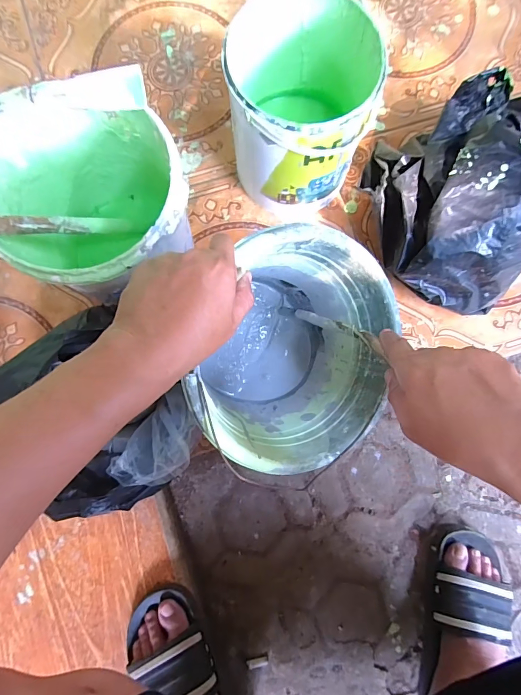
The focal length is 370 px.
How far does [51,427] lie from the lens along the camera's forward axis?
8.32 inches

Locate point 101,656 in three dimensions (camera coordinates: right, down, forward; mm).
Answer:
(-217, 422, 481)

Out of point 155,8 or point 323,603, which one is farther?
point 155,8

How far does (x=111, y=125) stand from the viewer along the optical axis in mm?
449

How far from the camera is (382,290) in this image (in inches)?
15.86

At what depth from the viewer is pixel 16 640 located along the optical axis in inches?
19.16

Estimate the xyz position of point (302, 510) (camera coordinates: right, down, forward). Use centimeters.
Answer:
(6.4, 24.9, 54.3)

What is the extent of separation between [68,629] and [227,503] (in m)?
0.269

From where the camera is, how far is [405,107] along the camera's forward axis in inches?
24.40

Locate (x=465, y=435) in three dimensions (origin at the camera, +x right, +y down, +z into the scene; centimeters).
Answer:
(13.0, 5.6, 22.8)

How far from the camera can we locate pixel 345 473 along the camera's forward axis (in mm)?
549

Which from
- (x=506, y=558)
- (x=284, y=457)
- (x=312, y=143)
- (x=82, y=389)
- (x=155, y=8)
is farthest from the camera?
(x=155, y=8)

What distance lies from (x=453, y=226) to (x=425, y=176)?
82 mm

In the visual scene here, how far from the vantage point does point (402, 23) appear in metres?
0.645

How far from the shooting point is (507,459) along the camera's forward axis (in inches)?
8.30

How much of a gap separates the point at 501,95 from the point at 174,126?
18.25 inches

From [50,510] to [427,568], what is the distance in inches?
20.17

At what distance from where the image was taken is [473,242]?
43.7 cm

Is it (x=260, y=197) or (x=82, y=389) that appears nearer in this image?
(x=82, y=389)

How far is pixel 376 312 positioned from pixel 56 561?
0.548m

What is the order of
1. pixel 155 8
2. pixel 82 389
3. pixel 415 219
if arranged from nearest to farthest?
pixel 82 389 → pixel 415 219 → pixel 155 8

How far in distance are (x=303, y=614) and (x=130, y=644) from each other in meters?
0.240

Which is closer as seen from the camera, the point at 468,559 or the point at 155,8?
the point at 468,559
